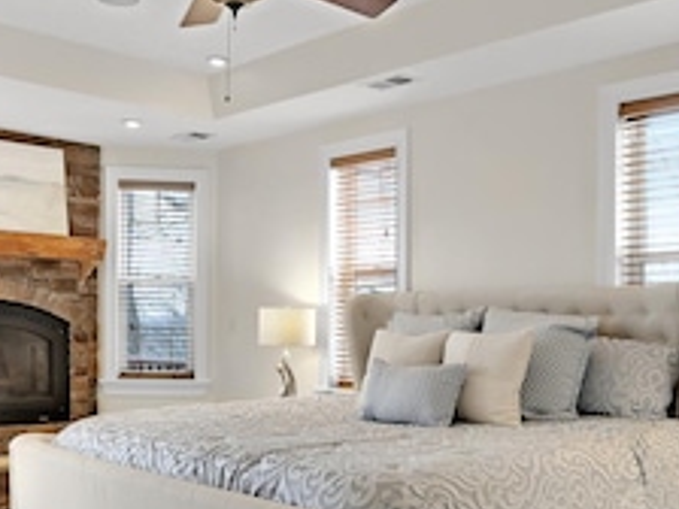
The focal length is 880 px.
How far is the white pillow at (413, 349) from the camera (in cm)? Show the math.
Endpoints: (369, 346), (445, 346)
Physical size ~ 34.7 cm
Size in the image = 445 - 369 = 76 px
Distance = focal length * physical size / size in the image = 880 * 34.7 / 76 = 401.8 cm
